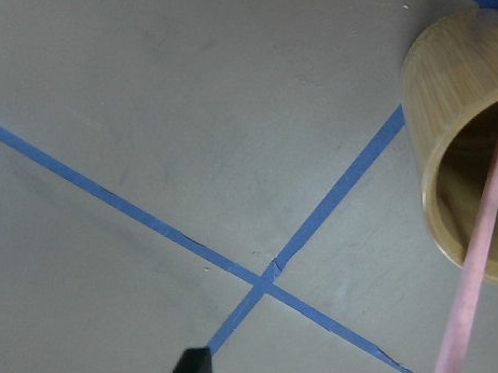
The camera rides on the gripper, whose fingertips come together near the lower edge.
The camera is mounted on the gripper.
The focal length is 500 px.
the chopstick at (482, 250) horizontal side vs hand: right
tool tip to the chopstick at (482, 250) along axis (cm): 2.5
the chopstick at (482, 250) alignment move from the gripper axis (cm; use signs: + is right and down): (4.5, -2.8)
